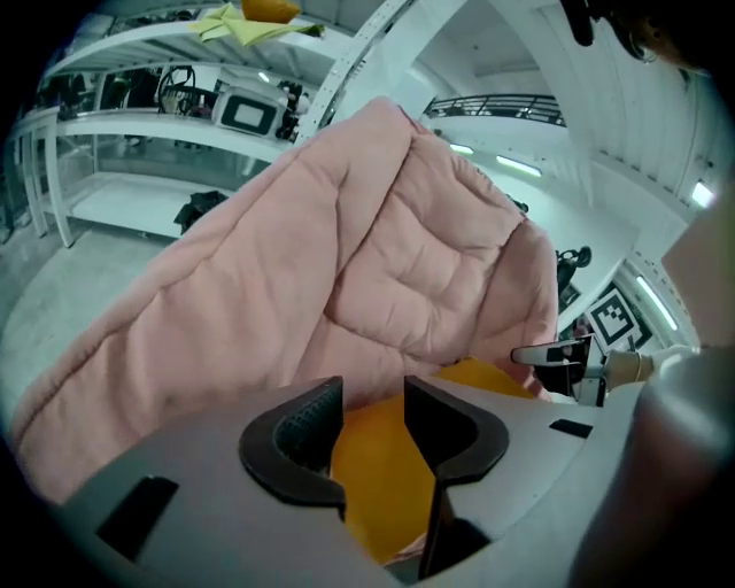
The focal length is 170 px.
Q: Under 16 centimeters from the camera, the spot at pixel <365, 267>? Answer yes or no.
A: no
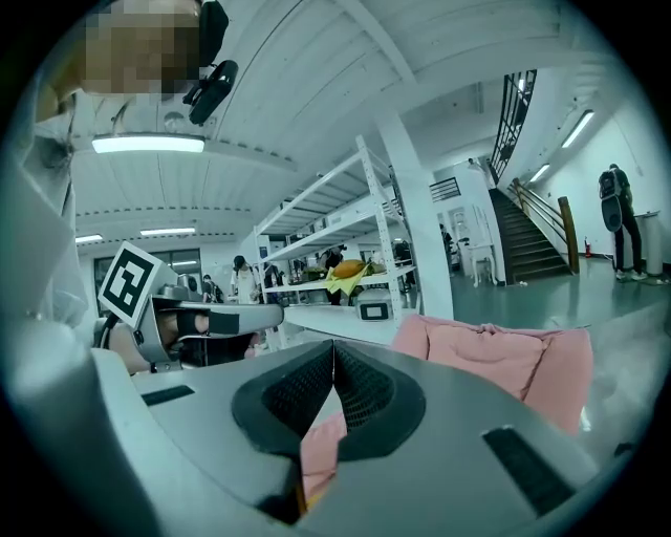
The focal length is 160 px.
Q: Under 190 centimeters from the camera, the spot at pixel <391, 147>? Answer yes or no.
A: yes
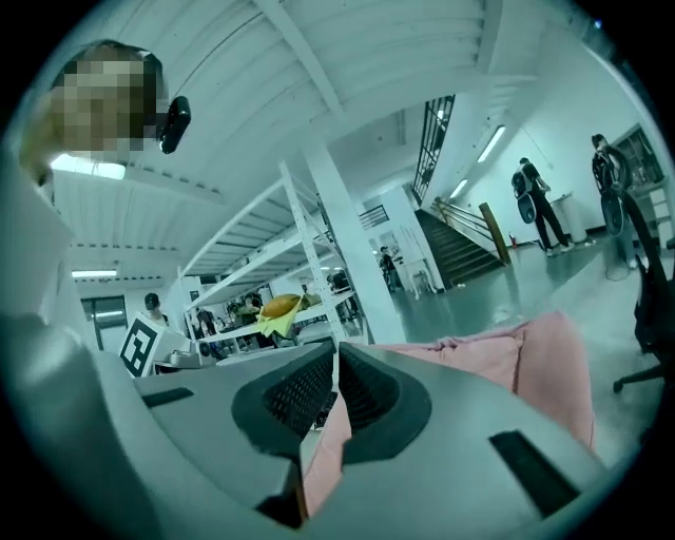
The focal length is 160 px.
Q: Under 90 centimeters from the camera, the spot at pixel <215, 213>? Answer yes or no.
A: no
